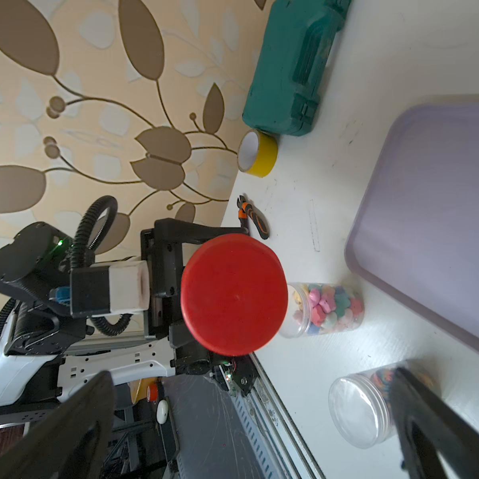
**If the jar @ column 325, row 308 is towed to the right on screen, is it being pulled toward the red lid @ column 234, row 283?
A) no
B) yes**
A

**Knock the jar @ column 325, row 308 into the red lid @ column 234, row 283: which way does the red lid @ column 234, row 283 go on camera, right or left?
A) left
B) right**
A

